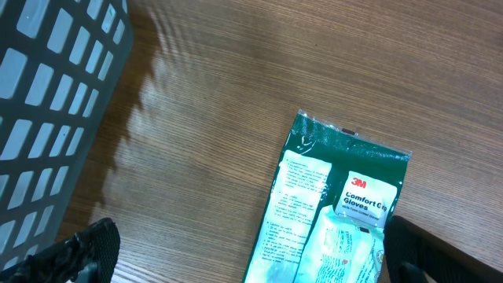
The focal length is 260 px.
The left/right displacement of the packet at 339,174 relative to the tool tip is 0.093 metres right.
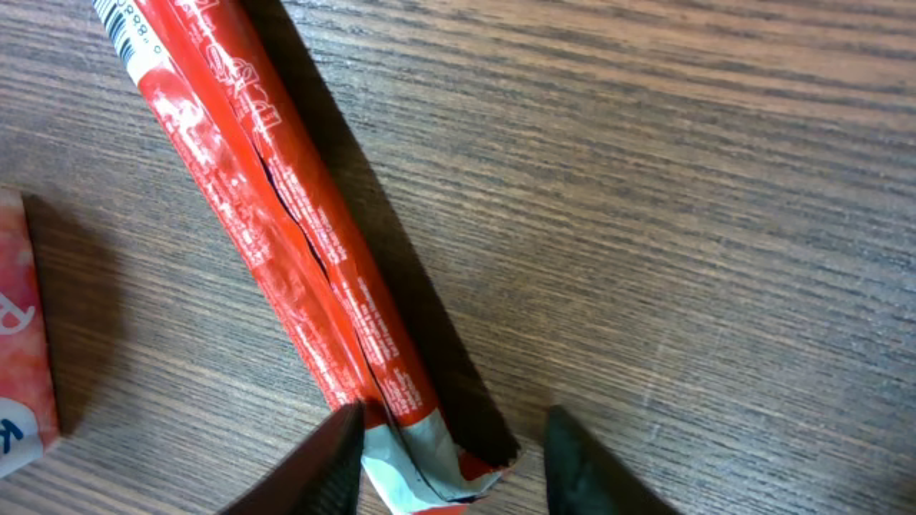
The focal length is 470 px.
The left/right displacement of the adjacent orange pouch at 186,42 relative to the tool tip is 0.050 metres left.
